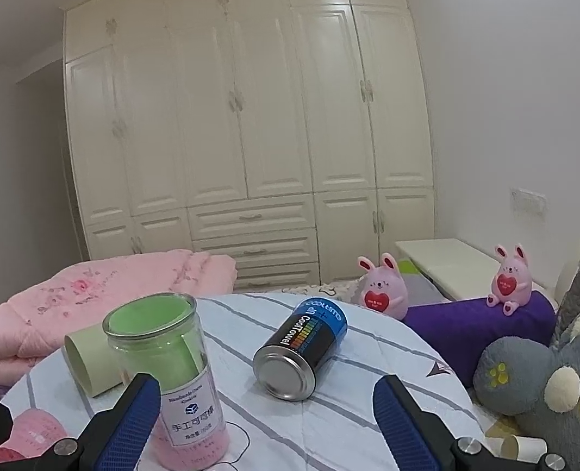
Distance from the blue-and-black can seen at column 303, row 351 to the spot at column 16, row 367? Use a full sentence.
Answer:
The distance of the spot at column 16, row 367 from the blue-and-black can seen at column 303, row 351 is about 1.08 m.
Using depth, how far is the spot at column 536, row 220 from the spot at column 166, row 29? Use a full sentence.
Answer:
distance from the spot at column 536, row 220 to the spot at column 166, row 29 is roughly 2.30 m
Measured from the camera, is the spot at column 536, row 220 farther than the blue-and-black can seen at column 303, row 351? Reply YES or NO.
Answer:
YES.
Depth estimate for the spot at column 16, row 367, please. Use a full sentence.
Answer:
Looking through the camera, the spot at column 16, row 367 is about 0.77 m away.
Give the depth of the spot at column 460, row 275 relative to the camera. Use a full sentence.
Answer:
The distance from the camera to the spot at column 460, row 275 is 1.22 m.
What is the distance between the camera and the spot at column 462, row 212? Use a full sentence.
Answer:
The z-distance from the camera to the spot at column 462, row 212 is 1.68 m.
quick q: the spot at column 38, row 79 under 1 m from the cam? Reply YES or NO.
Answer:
NO.
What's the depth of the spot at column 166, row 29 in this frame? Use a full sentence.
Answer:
Relative to the camera, the spot at column 166, row 29 sits at a depth of 1.82 m.
